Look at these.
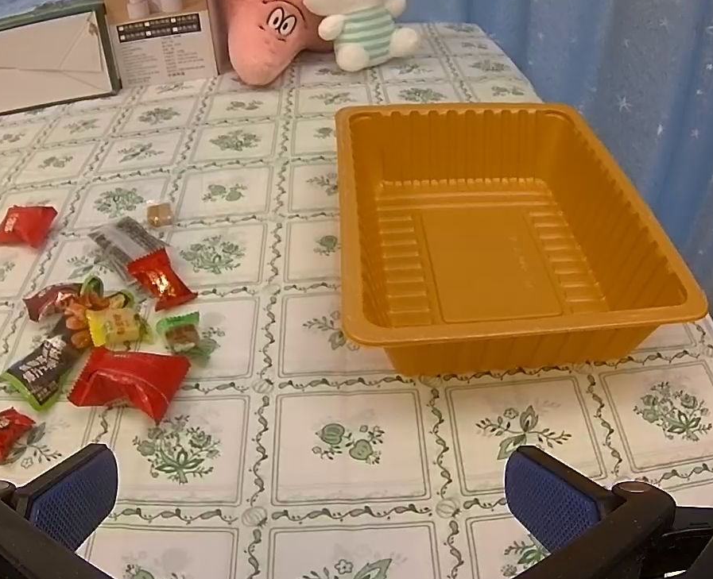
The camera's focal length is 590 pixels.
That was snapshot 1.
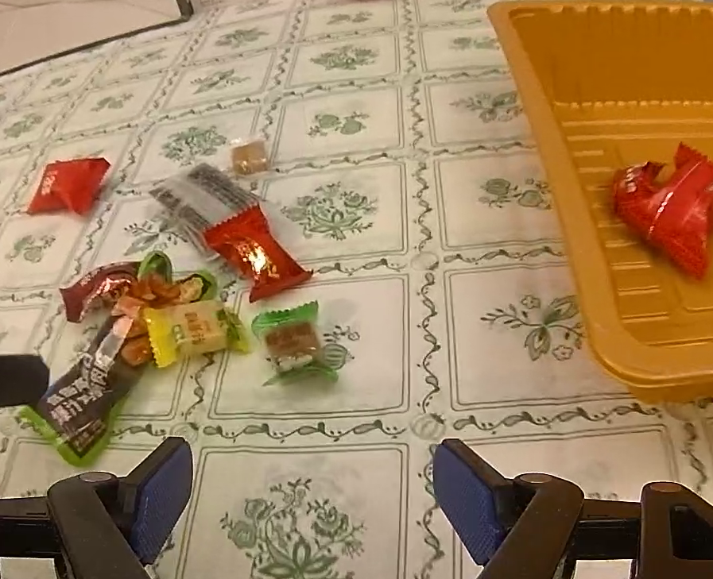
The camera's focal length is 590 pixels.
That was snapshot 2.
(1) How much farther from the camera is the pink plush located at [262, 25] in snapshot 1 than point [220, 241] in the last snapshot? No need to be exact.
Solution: 0.39 metres.
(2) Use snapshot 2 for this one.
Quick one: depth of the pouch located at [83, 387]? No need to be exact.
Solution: 0.24 metres.
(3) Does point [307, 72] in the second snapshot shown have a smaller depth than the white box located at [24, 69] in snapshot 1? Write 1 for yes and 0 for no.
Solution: 1
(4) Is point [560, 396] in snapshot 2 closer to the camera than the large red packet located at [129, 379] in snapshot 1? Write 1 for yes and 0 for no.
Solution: 1
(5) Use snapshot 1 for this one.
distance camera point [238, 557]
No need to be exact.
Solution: 0.28 metres.
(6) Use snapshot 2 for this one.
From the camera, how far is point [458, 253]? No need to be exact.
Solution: 0.28 metres.
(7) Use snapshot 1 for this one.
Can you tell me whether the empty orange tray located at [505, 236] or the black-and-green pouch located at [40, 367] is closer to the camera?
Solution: The black-and-green pouch.
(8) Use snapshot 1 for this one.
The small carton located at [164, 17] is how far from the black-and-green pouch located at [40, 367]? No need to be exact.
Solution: 0.50 metres.
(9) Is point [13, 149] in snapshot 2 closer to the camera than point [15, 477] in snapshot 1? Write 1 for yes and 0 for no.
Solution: 0
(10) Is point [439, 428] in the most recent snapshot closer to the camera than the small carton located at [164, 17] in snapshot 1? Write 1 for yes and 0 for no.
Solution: 1
